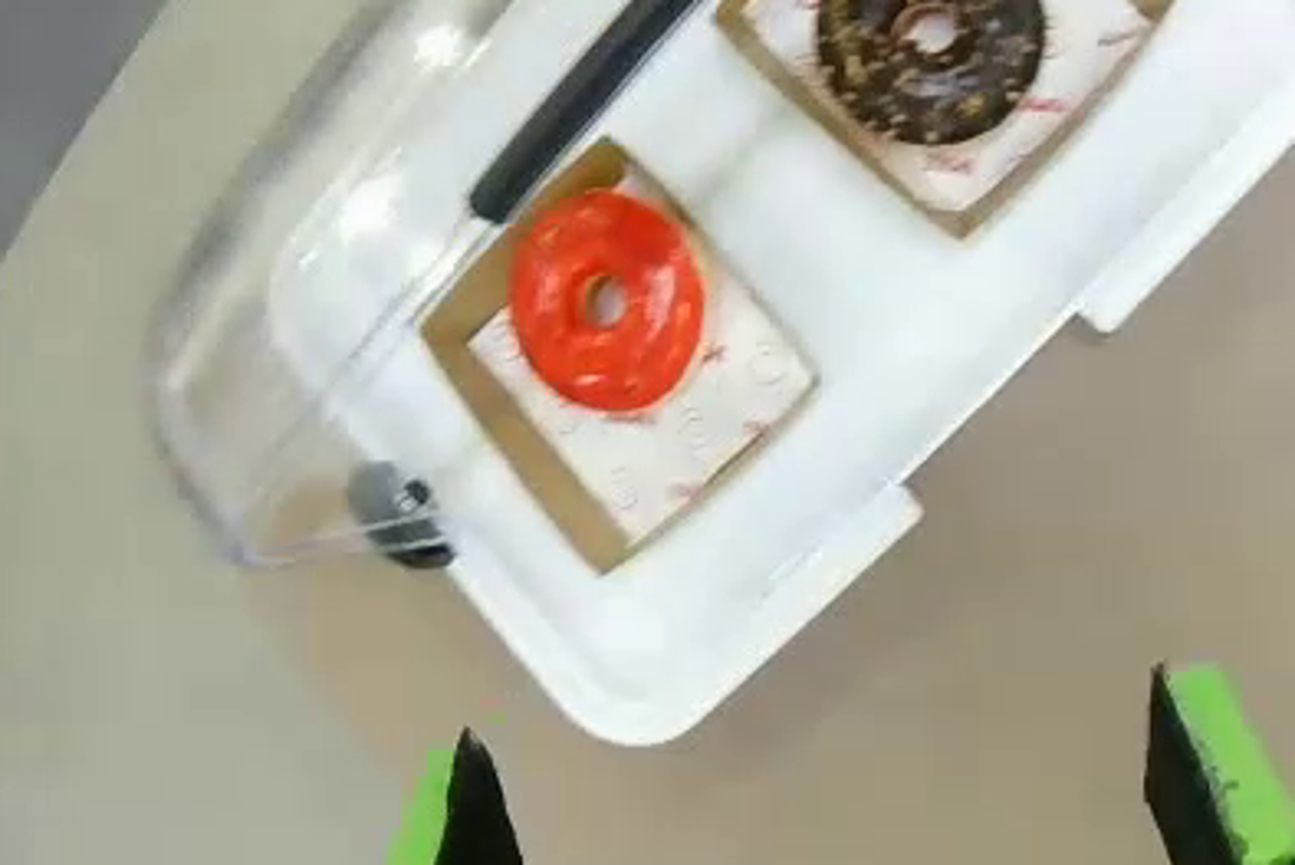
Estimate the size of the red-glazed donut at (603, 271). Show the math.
True size ≈ 9.0 cm
Edge pixels: (606, 192), (606, 409)
Apparent size = 409 - 192 = 217 px
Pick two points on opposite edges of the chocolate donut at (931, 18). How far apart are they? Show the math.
True size ≈ 8.9 cm
Edge pixels: (820, 32), (1043, 32)
Apparent size = 1043 - 820 = 223 px
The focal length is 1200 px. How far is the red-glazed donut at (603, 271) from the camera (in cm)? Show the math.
Distance from the camera = focal length · true size / apparent size = 1200 · 9.0 / 217 = 49.8 cm
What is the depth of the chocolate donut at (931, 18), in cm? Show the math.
Distance from the camera = focal length · true size / apparent size = 1200 · 8.9 / 223 = 47.9 cm
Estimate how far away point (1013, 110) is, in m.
0.443
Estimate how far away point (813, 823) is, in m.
0.500
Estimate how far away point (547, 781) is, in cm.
54.3
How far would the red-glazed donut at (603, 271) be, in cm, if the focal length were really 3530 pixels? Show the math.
Distance from the camera = focal length · true size / apparent size = 3530 · 9.0 / 217 = 146.4 cm
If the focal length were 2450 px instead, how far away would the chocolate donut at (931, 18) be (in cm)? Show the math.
Distance from the camera = focal length · true size / apparent size = 2450 · 8.9 / 223 = 97.8 cm
